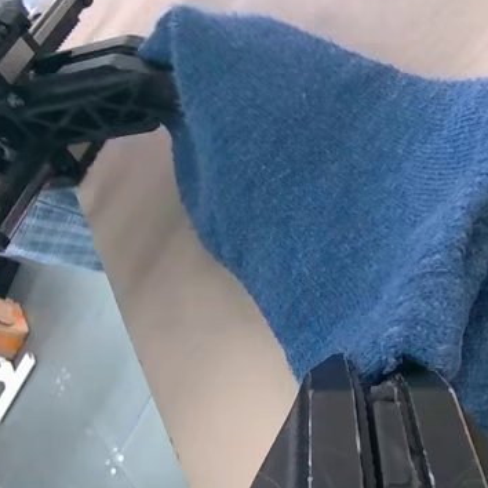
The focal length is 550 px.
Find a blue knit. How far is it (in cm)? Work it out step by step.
Position in the image: (364, 192)
Opposite edges: (290, 367), (366, 59)
Size in pixels = √((366 − 290)² + (367 − 59)²) = 317 px
Physical size ≈ 9.0 cm
Depth = focal length × physical size / size in pixels = 550 × 9.0 / 317 = 15.6 cm
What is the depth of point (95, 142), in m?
0.227
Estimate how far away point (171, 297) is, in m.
0.221
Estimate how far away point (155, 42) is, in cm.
18.0
